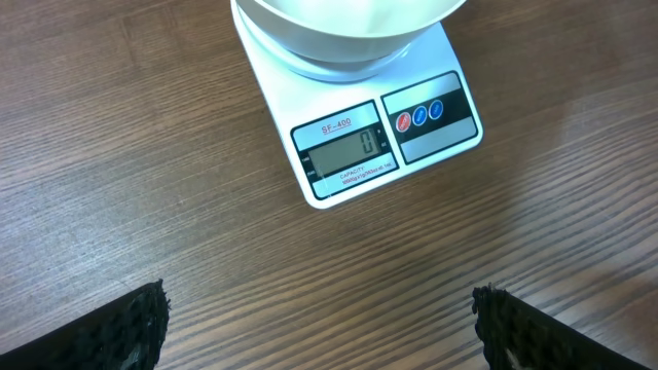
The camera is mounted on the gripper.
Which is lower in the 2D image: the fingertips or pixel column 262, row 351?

pixel column 262, row 351

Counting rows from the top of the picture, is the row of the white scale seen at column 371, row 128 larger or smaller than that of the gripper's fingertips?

smaller

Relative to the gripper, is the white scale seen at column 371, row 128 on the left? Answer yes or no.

no

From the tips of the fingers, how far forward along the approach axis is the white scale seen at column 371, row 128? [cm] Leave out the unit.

17

